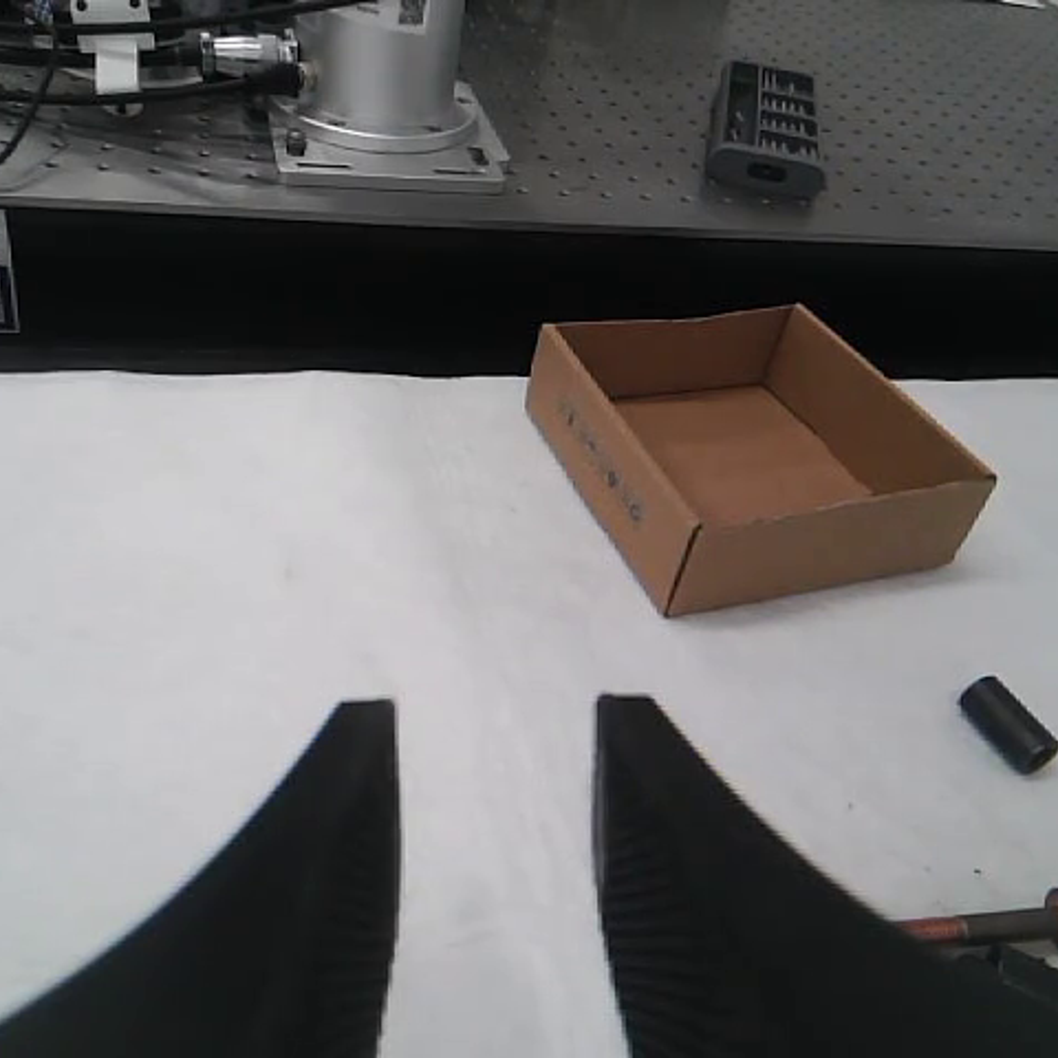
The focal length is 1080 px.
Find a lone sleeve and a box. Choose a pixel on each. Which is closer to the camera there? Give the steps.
Lone sleeve: pixel (1008, 724), depth ≈ 40.5 cm
Box: pixel (832, 552), depth ≈ 45.0 cm
Comparison: 40.5 < 45.0
Closer: lone sleeve
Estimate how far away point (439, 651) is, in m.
0.411
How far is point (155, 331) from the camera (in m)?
0.586
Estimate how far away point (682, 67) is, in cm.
83.2
